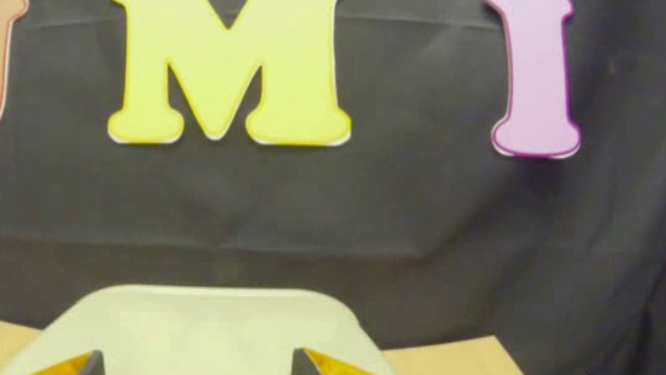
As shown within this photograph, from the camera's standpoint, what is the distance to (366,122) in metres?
0.55

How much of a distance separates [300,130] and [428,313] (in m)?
0.41

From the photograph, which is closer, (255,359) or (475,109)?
(255,359)

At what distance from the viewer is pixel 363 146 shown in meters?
0.55

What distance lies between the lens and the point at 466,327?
0.66m

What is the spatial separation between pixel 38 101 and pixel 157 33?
8.53 inches

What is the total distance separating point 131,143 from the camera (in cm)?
50.2

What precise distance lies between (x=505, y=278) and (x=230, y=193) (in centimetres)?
49.5

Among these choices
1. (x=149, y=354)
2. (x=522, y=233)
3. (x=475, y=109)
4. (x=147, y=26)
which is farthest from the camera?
(x=522, y=233)

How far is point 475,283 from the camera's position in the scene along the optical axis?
0.63 metres

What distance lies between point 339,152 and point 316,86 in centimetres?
10.7

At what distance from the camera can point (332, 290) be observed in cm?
60.2

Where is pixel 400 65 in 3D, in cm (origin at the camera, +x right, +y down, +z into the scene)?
(10.4, -18.8, 52.8)

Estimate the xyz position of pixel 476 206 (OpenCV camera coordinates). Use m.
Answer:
(0.226, 0.032, 0.580)

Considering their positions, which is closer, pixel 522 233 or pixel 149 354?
pixel 149 354

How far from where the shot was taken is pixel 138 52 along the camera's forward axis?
18.53 inches

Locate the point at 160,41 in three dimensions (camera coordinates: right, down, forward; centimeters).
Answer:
(-22.4, -23.4, 47.4)

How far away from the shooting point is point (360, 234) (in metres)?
0.58

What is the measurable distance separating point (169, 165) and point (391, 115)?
0.33 meters

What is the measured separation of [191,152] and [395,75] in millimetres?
313

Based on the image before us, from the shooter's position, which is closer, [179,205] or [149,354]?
[149,354]

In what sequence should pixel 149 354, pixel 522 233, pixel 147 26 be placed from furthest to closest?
1. pixel 522 233
2. pixel 147 26
3. pixel 149 354

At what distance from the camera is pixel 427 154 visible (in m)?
0.56
